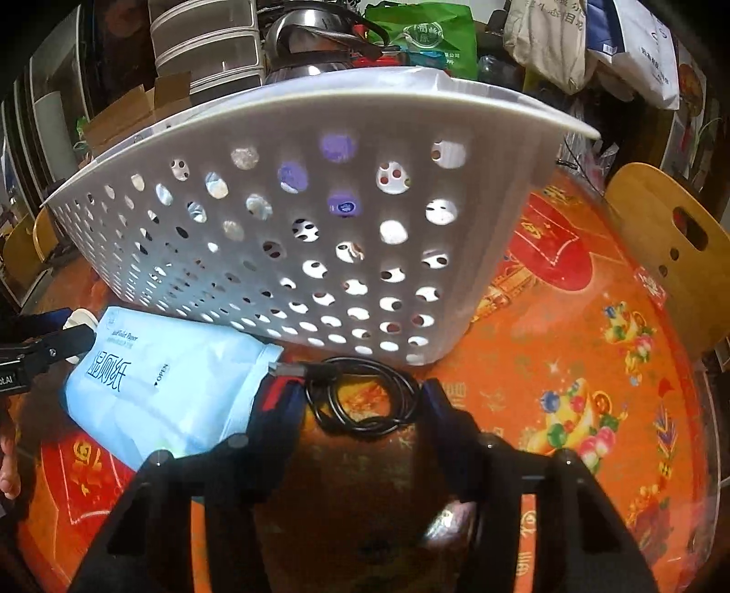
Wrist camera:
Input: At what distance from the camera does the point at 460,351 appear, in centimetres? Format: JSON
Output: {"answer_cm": 14.7}
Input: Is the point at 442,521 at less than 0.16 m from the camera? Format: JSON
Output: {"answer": true}
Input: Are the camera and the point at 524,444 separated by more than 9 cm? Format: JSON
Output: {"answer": true}
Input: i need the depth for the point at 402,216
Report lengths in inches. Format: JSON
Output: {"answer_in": 2.4}
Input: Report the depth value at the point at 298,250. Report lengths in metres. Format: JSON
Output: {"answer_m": 0.078}
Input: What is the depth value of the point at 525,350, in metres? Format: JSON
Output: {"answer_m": 0.144}
